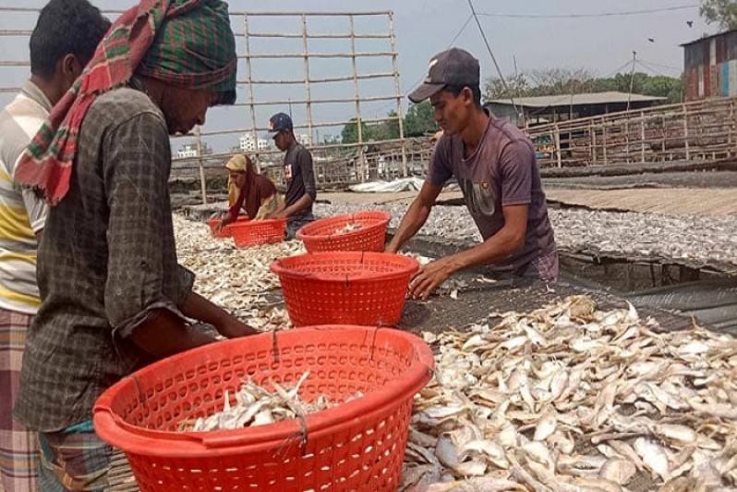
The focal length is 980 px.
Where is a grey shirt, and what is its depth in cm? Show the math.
Location: (103, 263)
Edge pixels: (56, 429), (145, 96)
Apparent span = sqrt((145 - 56)^2 + (429 - 96)^2) = 345 px
Real span ≈ 67.4 cm
Depth = focal length * real span / apparent span = 980 * 67.4 / 345 = 191.5 cm
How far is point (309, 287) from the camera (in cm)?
294.4
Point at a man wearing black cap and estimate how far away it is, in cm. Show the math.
Location: (479, 181)
Edge pixels: (448, 50), (503, 274)
Apparent span = sqrt((503 - 448)^2 + (274 - 50)^2) = 231 px
Real span ≈ 80.3 cm
Depth = focal length * real span / apparent span = 980 * 80.3 / 231 = 340.7 cm
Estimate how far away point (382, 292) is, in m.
2.966
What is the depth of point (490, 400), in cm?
250.5
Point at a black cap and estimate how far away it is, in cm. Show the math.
Location: (448, 73)
Edge pixels: (407, 96), (475, 58)
Apparent span = sqrt((475 - 407)^2 + (96 - 58)^2) = 78 px
Real span ≈ 26.8 cm
Depth = focal length * real span / apparent span = 980 * 26.8 / 78 = 336.7 cm
